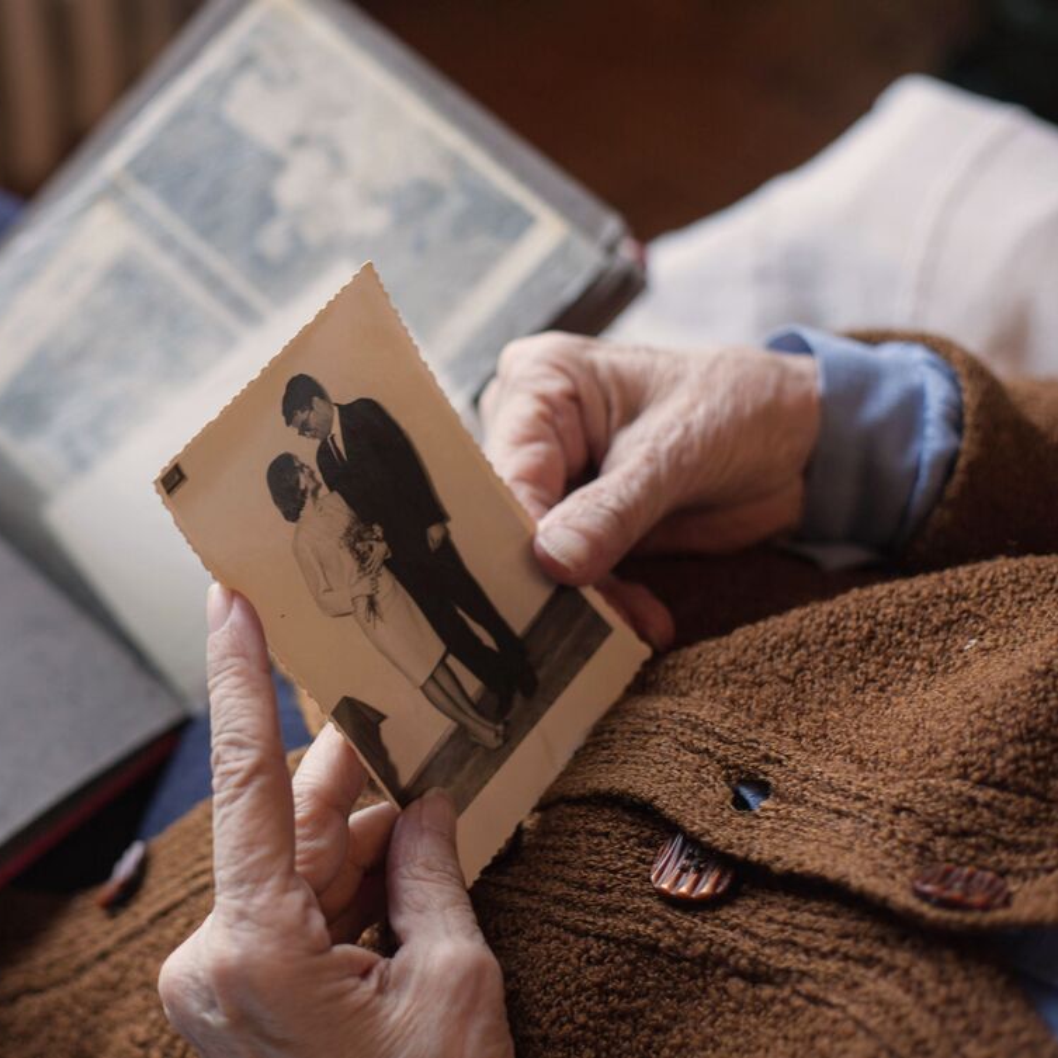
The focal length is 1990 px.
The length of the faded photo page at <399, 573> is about 12.6 cm.
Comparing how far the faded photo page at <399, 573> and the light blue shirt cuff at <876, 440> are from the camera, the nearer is the faded photo page.
